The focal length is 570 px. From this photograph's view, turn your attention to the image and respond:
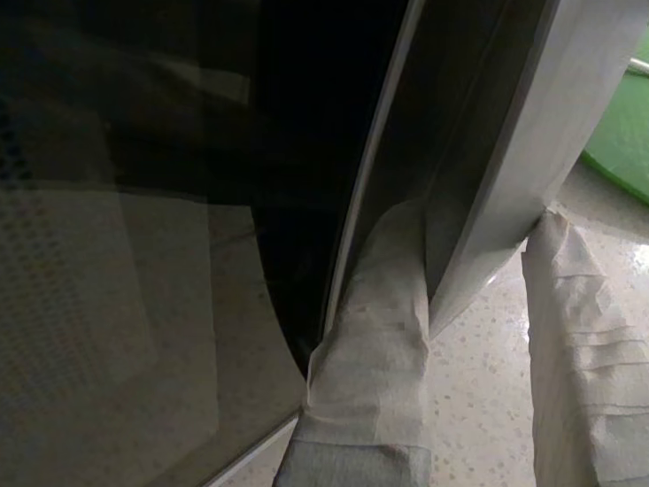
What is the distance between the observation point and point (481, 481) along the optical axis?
22.8cm

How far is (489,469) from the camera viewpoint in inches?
9.07

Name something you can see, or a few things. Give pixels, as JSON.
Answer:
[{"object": "silver door handle", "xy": [545, 111]}]

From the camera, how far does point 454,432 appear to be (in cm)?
23.8

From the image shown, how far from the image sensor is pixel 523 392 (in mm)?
253

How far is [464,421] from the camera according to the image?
242mm

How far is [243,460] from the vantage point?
22.2 cm

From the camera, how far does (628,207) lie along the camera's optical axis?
1.093 feet

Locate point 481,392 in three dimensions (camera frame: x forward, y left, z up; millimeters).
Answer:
(250, -71, -68)

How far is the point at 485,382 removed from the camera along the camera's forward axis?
253 mm
